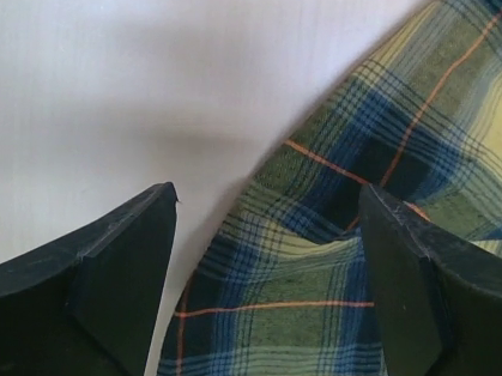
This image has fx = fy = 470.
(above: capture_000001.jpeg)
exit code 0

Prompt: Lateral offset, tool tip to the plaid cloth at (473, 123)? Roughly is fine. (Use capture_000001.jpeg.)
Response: 3 in to the right

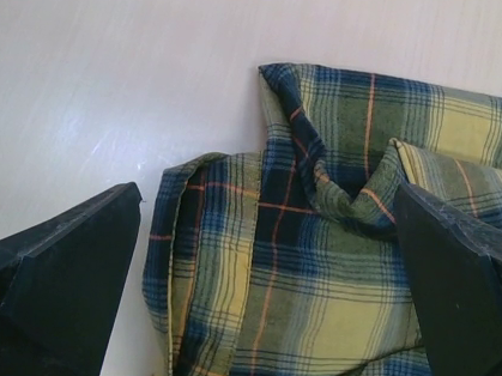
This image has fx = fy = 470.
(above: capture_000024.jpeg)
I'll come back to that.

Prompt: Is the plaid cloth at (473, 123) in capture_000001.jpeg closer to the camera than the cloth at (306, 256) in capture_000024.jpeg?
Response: yes

